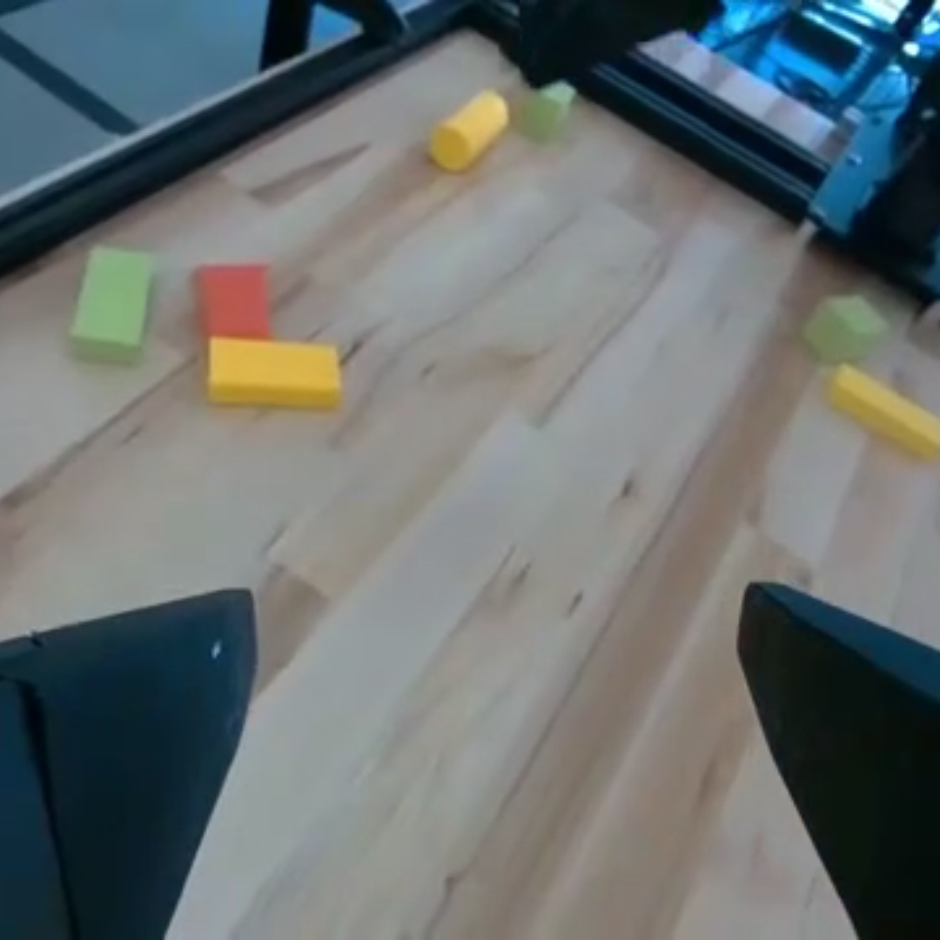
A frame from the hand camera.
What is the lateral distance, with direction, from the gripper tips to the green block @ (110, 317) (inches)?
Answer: 6.1 to the left
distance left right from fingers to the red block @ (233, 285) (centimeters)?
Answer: 10.4 to the left
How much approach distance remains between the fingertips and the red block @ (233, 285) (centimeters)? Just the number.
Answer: 32.4
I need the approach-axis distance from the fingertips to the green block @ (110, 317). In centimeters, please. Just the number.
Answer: 29.3
